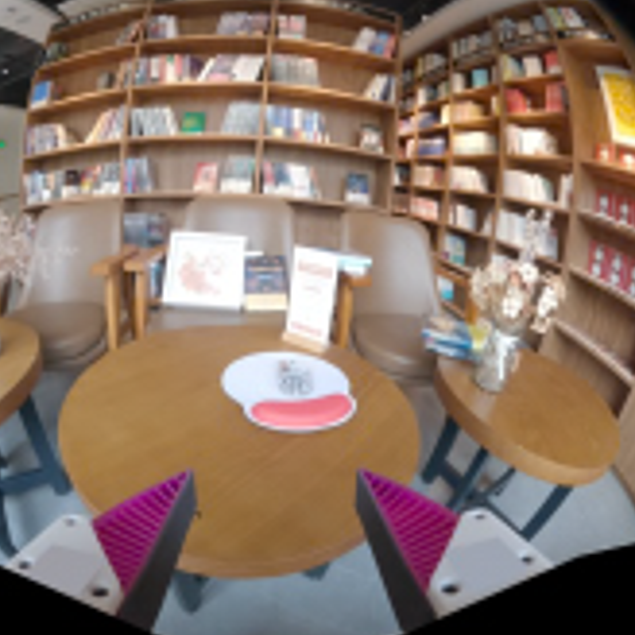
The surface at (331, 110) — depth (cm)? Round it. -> roughly 215 centimeters
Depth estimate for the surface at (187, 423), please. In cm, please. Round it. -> roughly 46 centimeters
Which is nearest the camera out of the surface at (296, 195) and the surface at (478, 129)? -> the surface at (296, 195)
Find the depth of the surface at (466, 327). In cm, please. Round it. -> roughly 93 centimeters
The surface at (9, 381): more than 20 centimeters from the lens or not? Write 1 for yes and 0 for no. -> 1
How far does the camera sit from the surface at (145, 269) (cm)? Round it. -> roughly 96 centimeters
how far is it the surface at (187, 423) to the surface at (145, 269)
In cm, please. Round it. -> roughly 68 centimeters
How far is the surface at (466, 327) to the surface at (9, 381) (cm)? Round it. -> roughly 114 centimeters
